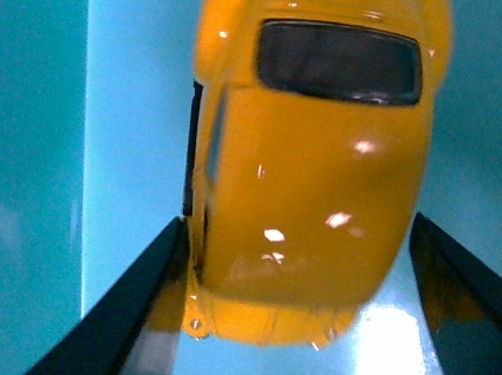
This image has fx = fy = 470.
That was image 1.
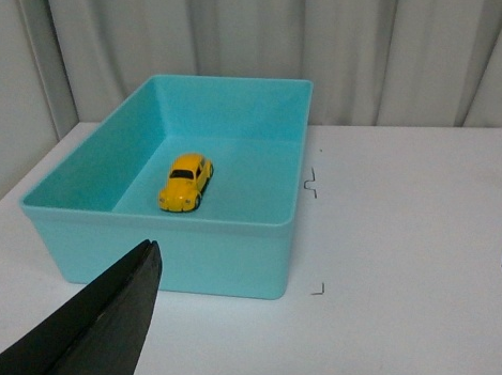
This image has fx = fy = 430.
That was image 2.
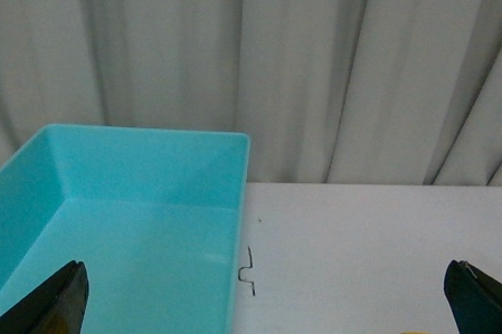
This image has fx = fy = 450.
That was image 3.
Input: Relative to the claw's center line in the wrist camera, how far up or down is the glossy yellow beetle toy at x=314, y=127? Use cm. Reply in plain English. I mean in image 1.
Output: From the hand camera's perspective, the glossy yellow beetle toy at x=314, y=127 is offset from the gripper centerline by 3.0 cm up.
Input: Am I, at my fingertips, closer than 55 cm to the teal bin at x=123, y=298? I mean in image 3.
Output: Yes.
